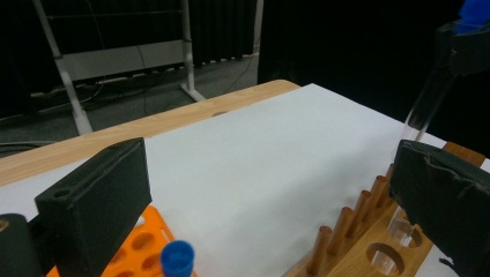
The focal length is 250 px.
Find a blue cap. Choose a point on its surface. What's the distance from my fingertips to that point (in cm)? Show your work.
Where the fingertips would meet: at (266, 155), depth ≈ 11.4 cm
Blue cap: at (177, 252), depth ≈ 12.1 cm
Forward = object depth - fingertip depth = 12.1 - 11.4 = 0.7 cm
Right of the fingertips ≈ -4.2 cm
Down from the fingertips ≈ 4.7 cm
Distance = √(forward² + right² + down²) = √(0.7² + (-4.2)² + 4.7²) = 6.3 cm
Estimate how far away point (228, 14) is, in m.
2.295
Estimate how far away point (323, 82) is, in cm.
118.9
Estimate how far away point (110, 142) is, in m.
0.410
